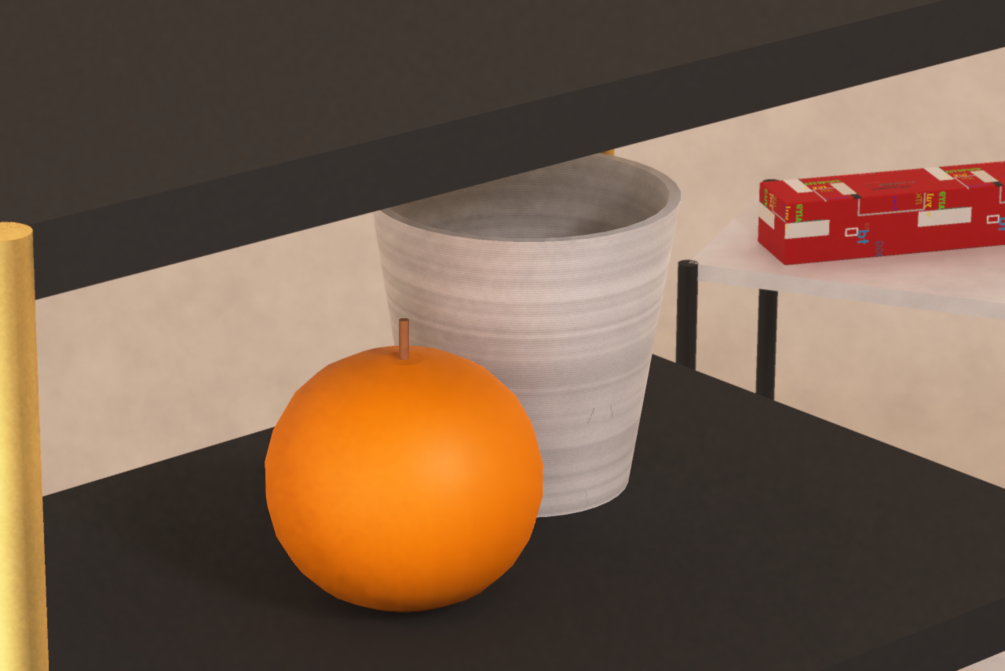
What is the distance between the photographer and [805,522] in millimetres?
1006

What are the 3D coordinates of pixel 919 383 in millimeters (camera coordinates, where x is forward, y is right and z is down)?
(3397, 375, 43)

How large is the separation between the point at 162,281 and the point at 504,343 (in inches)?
105.70

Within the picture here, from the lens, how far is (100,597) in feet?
3.14

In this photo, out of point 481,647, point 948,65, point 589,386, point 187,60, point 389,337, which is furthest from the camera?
point 389,337

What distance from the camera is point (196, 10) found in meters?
0.87

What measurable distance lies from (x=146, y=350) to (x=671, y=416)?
2.63 meters

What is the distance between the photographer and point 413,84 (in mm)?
814

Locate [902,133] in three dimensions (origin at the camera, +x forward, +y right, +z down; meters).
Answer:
(3.327, 0.353, -0.178)

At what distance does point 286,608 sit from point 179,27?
6.64 inches

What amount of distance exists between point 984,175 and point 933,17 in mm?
1540

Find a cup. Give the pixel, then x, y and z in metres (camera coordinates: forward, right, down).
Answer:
(546, 302), at (0.976, 0.011, -0.008)

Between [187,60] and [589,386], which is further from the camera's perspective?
[589,386]

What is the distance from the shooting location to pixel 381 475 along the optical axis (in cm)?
91.3

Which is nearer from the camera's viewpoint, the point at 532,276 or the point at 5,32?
the point at 5,32

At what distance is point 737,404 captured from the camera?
1088 mm

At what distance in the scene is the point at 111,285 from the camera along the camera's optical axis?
366.8cm

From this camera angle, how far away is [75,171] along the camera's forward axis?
75.4cm
